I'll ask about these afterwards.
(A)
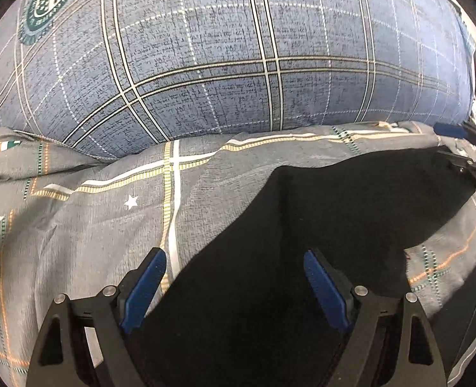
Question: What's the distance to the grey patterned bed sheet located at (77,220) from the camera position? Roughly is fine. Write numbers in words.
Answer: sixteen centimetres

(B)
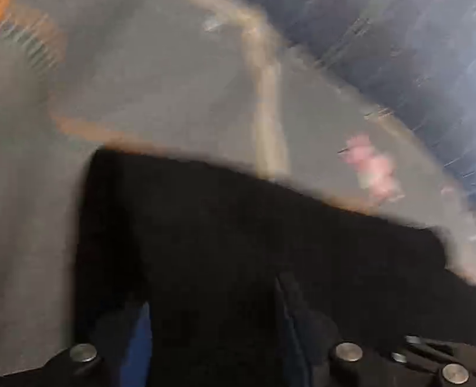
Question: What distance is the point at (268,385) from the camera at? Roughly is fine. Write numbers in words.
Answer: fourteen centimetres

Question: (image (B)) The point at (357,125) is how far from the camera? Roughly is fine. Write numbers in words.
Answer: thirty-nine centimetres

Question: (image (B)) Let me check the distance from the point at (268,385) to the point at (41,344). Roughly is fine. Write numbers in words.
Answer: ten centimetres

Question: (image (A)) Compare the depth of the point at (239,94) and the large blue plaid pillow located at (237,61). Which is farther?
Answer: the point at (239,94)

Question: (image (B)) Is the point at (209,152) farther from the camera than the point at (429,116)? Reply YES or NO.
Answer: NO

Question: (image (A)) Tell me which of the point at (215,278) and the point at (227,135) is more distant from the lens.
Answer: the point at (227,135)

